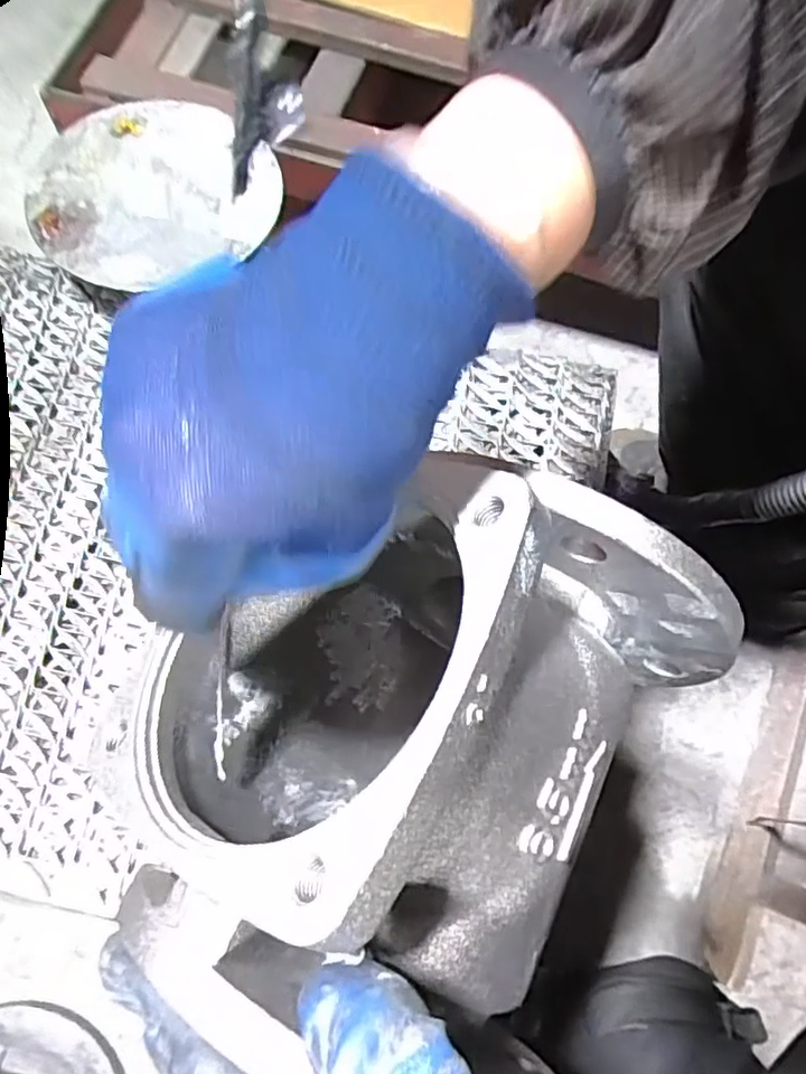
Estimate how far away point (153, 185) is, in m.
0.442
